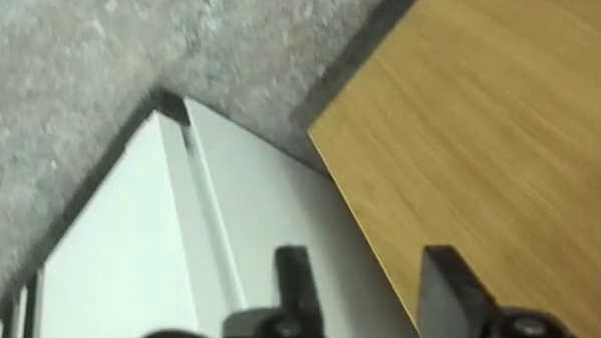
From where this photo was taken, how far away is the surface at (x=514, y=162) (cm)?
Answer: 66.9 cm.
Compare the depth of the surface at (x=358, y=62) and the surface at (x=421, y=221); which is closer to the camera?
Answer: The surface at (x=421, y=221).
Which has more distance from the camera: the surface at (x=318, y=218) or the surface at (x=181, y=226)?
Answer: The surface at (x=318, y=218).
